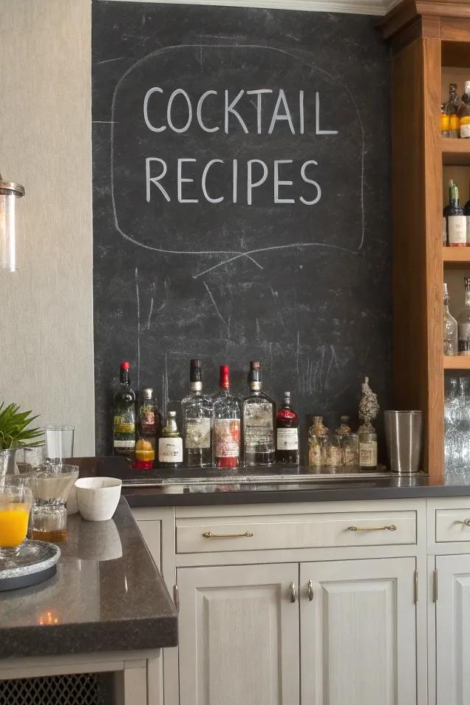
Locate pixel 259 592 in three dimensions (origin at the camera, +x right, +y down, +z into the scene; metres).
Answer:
(0.07, 0.71, 2.67)

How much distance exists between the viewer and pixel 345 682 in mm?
2700

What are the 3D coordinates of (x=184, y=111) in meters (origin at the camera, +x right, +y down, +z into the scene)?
(-0.19, -0.88, 3.38)

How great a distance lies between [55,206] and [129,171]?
410 mm

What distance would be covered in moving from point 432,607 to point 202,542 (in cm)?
75

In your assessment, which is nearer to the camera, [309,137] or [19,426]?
[19,426]

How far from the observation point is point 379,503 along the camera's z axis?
2.75 meters

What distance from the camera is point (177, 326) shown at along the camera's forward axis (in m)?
3.33

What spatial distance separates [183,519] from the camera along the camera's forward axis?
2.63 meters

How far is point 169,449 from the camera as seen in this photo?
3178 millimetres

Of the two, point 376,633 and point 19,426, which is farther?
point 376,633

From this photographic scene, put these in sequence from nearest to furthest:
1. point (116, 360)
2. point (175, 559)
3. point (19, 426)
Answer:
1. point (19, 426)
2. point (175, 559)
3. point (116, 360)

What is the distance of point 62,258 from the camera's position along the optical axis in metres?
3.02

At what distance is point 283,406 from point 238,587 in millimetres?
884

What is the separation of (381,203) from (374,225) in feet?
0.29

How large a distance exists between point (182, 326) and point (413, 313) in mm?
838

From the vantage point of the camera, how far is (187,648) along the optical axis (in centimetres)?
262

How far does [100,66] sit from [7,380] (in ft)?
3.96

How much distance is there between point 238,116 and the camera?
341 cm

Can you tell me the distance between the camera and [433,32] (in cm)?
323

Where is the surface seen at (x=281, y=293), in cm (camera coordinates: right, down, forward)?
(18, -22, 342)

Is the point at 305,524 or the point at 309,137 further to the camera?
the point at 309,137

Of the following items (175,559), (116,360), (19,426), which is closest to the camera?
(19,426)
